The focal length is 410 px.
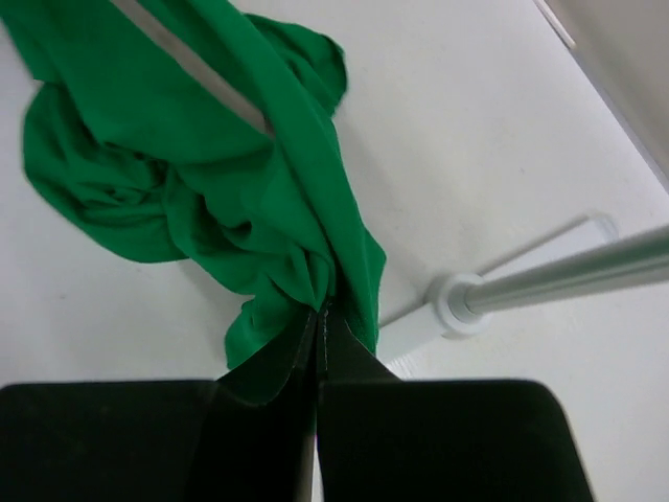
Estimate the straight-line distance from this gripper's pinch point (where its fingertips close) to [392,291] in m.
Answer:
0.242

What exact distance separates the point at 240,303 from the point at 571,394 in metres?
0.323

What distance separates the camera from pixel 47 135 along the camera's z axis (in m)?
0.336

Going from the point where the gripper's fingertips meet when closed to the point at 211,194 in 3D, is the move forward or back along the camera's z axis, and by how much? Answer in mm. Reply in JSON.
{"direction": "forward", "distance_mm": 170}

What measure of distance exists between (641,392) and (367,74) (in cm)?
42.2

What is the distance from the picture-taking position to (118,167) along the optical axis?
1.092 ft

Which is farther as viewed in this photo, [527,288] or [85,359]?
[85,359]

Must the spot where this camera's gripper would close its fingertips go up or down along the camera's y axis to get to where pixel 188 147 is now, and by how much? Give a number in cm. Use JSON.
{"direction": "up", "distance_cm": 10.1}

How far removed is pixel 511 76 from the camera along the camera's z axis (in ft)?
1.503

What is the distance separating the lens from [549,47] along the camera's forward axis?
0.476 m

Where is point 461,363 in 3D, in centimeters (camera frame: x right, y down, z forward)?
(11.5, 10.1, 38.0)

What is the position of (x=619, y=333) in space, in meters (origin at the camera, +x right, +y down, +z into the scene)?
(0.287, 0.080, 0.415)

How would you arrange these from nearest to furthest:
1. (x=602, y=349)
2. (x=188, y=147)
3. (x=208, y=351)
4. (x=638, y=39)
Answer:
(x=188, y=147), (x=208, y=351), (x=602, y=349), (x=638, y=39)

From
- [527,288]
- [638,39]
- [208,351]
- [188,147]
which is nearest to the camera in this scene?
[527,288]

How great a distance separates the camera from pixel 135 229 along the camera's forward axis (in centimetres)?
33.9

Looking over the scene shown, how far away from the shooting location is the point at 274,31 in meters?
0.403

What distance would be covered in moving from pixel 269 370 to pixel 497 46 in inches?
19.66

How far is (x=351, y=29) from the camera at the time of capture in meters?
0.434

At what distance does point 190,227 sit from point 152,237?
40 millimetres

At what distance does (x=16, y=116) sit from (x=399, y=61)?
367 millimetres

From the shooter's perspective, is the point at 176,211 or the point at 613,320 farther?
the point at 613,320

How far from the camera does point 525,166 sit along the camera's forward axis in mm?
437

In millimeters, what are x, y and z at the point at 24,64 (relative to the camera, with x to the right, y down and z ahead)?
(-281, -171, 368)

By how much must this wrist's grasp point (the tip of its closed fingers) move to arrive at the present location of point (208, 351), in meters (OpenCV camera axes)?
(-0.102, 0.063, 0.196)

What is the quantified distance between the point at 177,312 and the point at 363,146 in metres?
0.231

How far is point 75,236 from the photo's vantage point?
0.346 m
